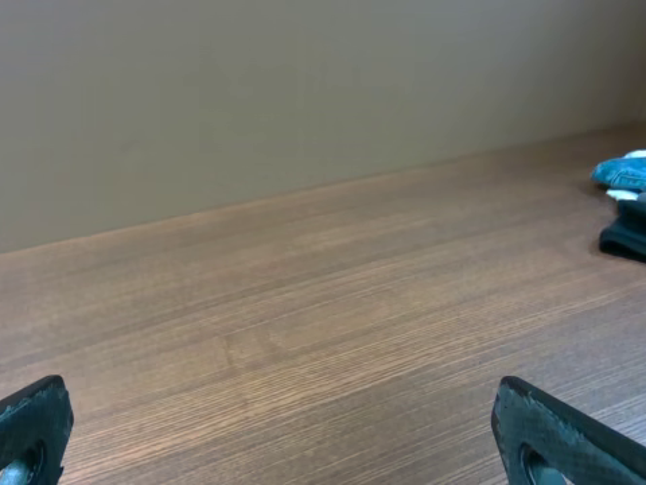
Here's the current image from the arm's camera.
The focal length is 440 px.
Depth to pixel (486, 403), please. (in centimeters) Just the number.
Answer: 31.2
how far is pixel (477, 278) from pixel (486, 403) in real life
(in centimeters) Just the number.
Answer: 16.0
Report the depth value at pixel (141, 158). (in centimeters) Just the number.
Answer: 54.1
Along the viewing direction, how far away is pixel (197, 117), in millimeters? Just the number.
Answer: 547
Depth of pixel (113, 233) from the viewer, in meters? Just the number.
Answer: 0.554
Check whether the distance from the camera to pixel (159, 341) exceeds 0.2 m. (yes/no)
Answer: yes
